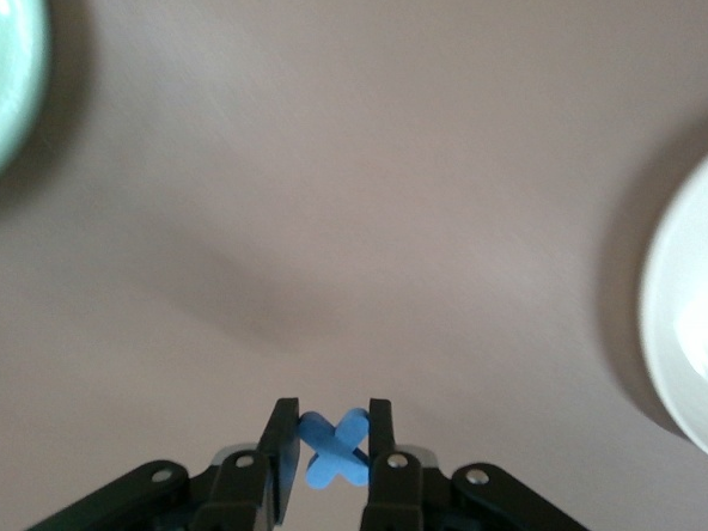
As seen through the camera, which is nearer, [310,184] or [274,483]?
[274,483]

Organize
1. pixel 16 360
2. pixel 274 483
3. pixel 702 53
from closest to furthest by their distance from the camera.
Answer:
pixel 274 483 → pixel 702 53 → pixel 16 360

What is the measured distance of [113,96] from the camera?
0.778 feet

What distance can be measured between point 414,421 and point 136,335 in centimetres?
16.0

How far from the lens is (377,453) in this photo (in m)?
0.124

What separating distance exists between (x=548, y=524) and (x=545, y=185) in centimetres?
18.4

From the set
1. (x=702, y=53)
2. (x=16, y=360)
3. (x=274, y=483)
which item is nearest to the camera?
(x=274, y=483)

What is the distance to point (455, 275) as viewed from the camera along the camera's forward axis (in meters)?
0.246

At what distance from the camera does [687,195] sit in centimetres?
21.9

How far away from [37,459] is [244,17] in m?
0.268

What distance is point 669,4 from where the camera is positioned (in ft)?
0.746

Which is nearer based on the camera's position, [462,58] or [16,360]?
[462,58]

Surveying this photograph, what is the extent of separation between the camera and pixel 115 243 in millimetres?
247

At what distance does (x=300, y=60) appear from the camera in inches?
9.21

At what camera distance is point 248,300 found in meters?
0.250

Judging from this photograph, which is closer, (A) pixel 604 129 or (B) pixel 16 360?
(A) pixel 604 129

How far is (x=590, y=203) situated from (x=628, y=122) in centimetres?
4.5

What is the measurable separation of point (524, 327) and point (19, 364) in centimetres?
27.8

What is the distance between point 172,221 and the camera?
245mm

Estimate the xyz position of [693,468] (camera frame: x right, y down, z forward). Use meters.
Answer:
(0.193, 0.115, 0.257)

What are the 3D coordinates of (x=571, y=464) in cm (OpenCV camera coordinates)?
(12.3, 11.3, 25.9)

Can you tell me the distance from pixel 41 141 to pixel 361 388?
0.212m

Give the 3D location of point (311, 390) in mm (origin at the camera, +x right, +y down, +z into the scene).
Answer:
(-23, 69, 256)
